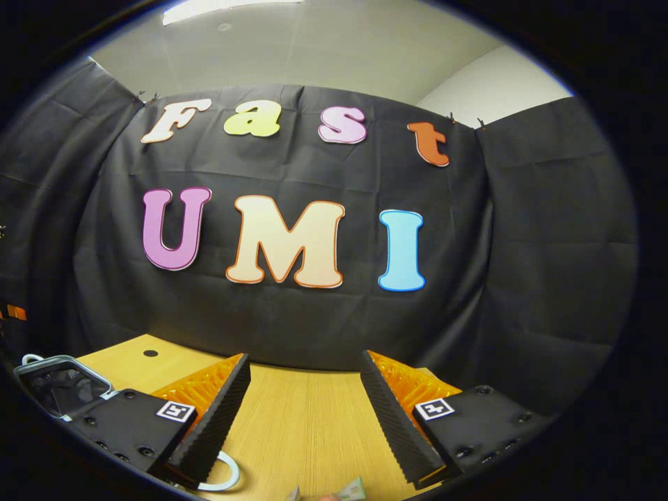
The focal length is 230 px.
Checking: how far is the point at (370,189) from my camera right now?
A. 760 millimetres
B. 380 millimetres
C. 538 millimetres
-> A
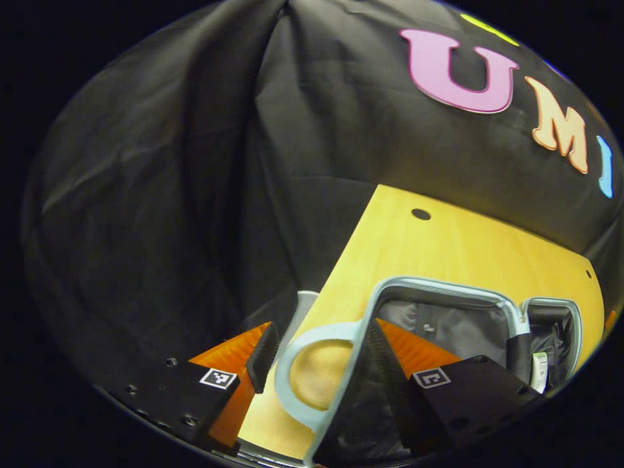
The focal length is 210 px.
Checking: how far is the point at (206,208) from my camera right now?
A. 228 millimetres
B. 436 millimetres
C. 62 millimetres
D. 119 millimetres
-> B
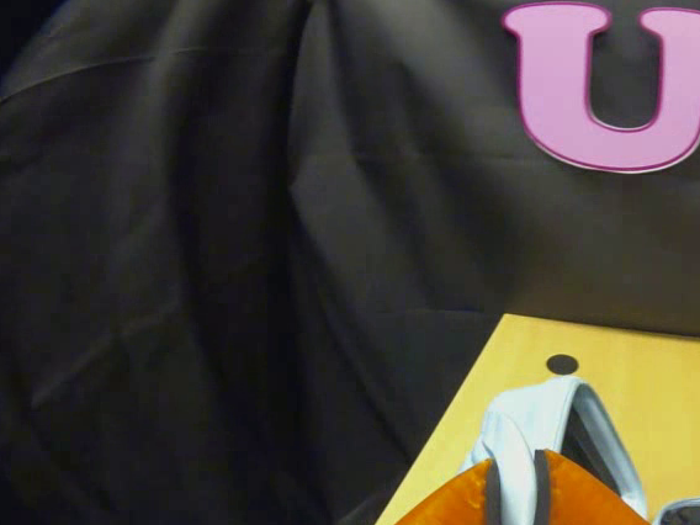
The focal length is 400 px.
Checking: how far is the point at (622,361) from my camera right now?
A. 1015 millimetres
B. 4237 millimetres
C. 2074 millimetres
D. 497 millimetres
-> D
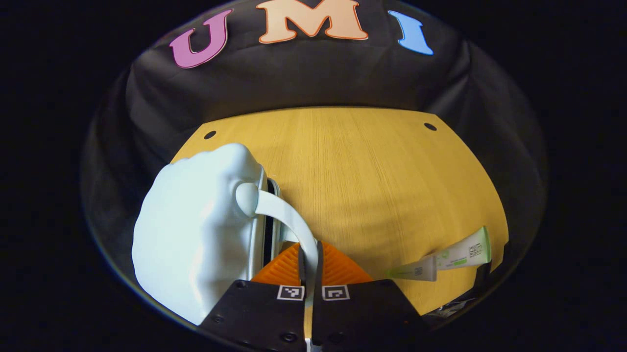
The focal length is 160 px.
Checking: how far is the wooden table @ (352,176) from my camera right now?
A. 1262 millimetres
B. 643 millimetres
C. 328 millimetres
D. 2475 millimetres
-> C
